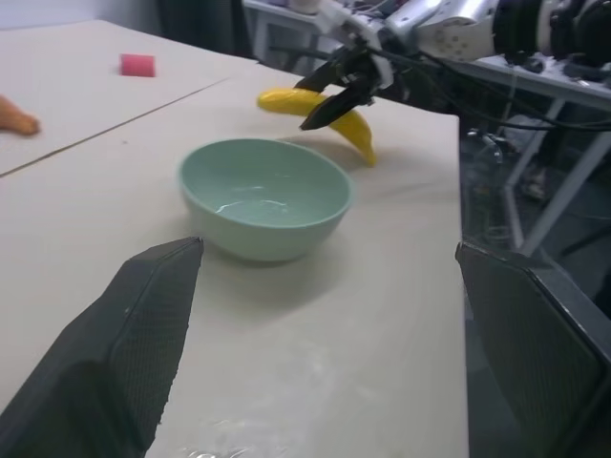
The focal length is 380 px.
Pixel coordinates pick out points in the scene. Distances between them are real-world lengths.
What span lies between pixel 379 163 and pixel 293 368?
301mm

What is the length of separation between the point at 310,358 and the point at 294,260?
8.5 cm

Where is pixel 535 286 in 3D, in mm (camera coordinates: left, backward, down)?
(-43, -70, 11)

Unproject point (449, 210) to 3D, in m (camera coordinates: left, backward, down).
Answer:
(-0.151, -0.396, -0.021)

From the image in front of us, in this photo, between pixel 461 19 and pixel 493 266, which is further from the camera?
pixel 461 19

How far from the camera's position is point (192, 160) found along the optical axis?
0.296 metres

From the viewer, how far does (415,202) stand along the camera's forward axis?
39.7 cm

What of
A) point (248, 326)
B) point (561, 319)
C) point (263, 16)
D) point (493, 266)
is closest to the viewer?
point (561, 319)

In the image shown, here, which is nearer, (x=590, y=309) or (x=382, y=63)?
(x=590, y=309)

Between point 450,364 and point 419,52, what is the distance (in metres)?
0.332

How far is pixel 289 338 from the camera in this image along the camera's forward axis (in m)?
0.234

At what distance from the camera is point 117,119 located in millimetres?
438

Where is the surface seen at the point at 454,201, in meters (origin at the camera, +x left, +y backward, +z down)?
(-0.164, -0.414, -0.032)

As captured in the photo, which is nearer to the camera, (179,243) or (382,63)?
(179,243)

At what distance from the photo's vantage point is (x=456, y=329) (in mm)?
262

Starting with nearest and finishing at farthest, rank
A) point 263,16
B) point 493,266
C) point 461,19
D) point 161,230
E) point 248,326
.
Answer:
point 493,266
point 248,326
point 161,230
point 461,19
point 263,16

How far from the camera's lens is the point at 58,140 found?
0.379 meters

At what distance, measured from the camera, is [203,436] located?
0.180 meters

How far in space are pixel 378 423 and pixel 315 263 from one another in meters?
0.124

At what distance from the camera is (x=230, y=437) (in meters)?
0.182

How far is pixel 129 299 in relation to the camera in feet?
0.213

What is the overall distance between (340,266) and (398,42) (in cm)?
25.8

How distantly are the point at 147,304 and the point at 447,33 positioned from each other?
0.427 meters
